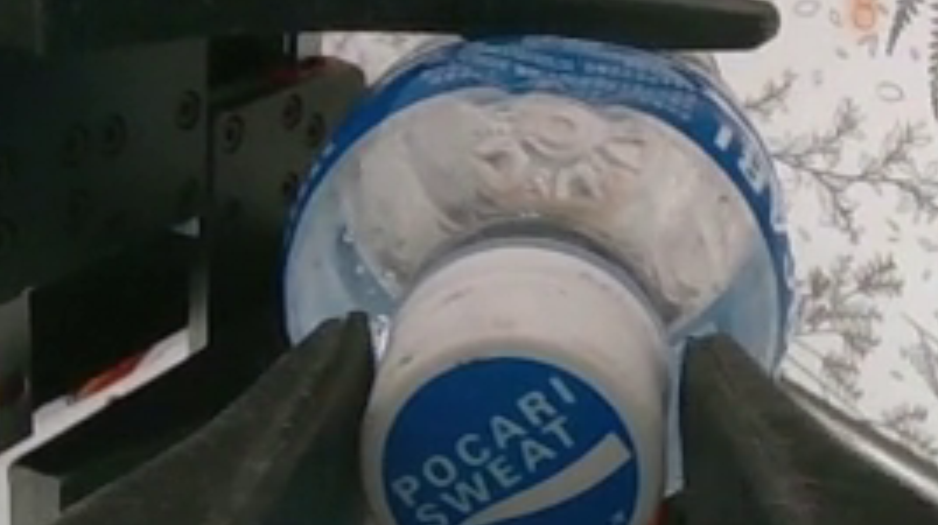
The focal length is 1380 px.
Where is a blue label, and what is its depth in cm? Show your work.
Location: (509, 460)
Endpoints: (383, 474), (638, 474)
Apparent size = 638 - 383 = 255 px
True size: about 2.4 cm
Depth = focal length * true size / apparent size = 1380 * 2.4 / 255 = 13.0 cm
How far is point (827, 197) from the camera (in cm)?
46.7
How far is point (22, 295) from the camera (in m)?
0.203
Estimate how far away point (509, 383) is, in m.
0.126
